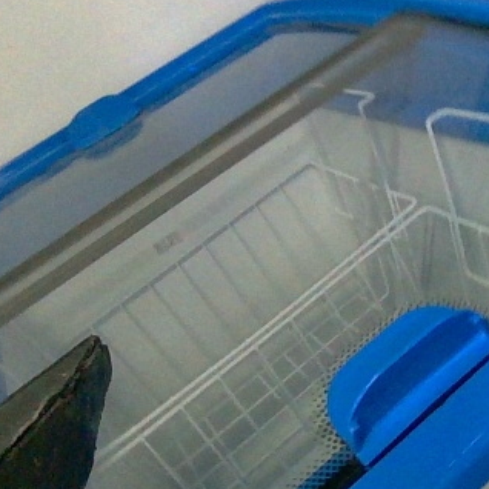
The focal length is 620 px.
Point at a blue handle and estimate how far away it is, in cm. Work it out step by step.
Location: (412, 371)
Edges: (337, 433), (468, 311)
Apparent size = √((468 − 337)² + (433 − 311)²) = 179 px
Actual size ≈ 7.4 cm
Depth = focal length × actual size / apparent size = 620 × 7.4 / 179 = 25.6 cm
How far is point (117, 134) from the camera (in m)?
0.603
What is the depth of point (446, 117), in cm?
50.7
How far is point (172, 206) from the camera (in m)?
0.438
